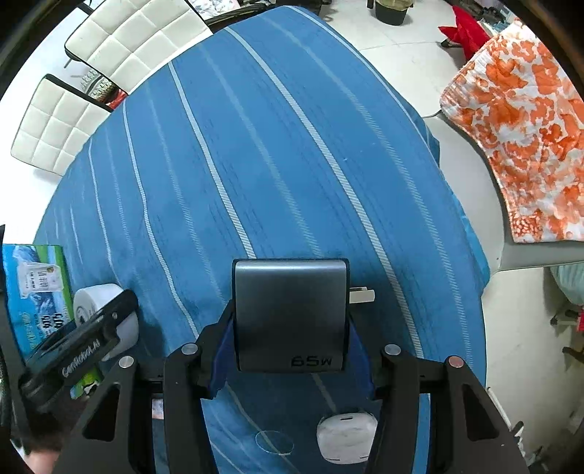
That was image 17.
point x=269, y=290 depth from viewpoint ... 10.1cm
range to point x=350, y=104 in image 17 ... 11.7cm
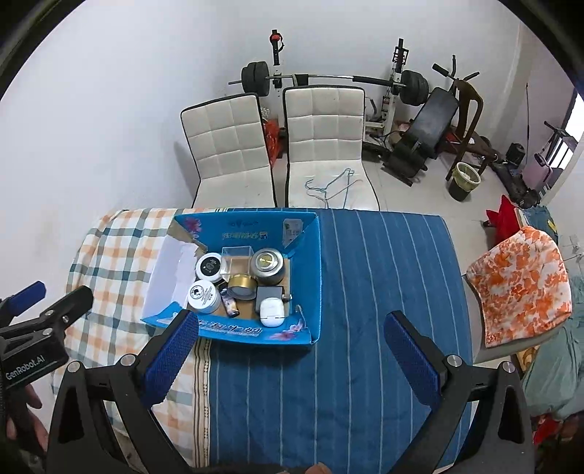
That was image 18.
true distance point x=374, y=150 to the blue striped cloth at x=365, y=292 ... 163.2cm
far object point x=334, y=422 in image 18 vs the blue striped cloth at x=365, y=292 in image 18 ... the blue striped cloth at x=365, y=292 in image 18
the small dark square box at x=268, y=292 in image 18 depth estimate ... 43.9cm
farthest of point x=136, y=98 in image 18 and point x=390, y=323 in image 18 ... point x=136, y=98 in image 18
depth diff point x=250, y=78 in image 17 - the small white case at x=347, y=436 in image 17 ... 2.2cm
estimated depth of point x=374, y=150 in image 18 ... 168.5cm
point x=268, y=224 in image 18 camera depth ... 46.3cm
